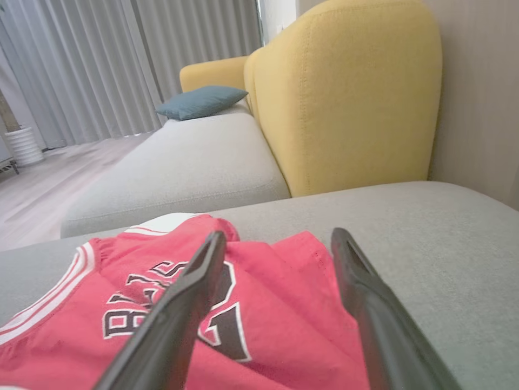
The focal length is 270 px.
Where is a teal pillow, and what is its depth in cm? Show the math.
Pixel: (198, 103)
Edges: (163, 114), (241, 90)
Size in pixels = √((241 - 163)² + (114 - 90)²) = 82 px
Actual size ≈ 52.5 cm
Distance from the camera = focal length × actual size / size in pixels = 270 × 52.5 / 82 = 172.9 cm
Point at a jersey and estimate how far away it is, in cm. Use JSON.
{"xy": [277, 342], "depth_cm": 18.5}
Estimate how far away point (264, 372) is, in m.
0.183
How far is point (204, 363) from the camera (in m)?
0.180
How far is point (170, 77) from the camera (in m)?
3.300
